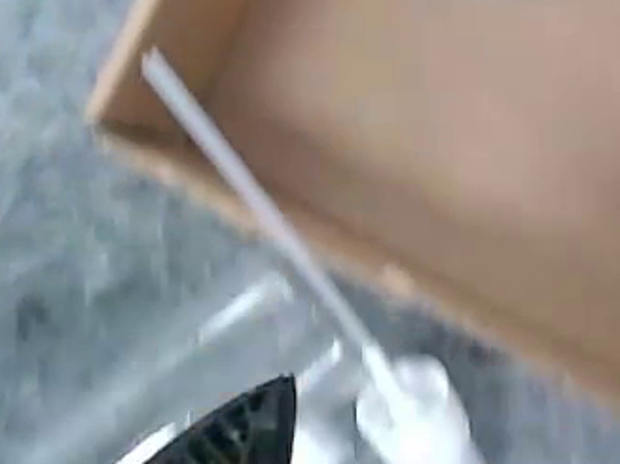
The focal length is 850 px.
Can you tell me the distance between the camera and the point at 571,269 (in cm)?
21.1

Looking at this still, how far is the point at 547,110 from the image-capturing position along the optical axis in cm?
21.3

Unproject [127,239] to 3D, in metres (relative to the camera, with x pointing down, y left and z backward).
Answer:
(0.002, 0.047, -0.226)

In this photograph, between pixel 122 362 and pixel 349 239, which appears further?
pixel 122 362

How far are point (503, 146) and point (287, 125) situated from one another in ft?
0.182

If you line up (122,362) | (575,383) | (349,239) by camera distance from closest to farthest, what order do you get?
1. (575,383)
2. (349,239)
3. (122,362)

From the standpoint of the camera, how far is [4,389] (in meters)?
0.230

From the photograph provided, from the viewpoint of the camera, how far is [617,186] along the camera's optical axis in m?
0.210

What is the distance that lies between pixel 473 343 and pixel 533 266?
0.025 metres

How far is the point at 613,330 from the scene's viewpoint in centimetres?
21.0

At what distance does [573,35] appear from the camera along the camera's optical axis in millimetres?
212

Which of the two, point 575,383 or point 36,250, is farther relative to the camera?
point 36,250

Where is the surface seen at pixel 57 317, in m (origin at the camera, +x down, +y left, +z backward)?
(0.022, 0.065, -0.228)

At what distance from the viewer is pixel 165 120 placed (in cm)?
19.8

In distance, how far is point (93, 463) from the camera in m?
0.227

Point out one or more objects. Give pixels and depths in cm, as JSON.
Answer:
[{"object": "cardboard box", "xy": [617, 139], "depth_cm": 21.0}]

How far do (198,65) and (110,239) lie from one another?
5.2 centimetres
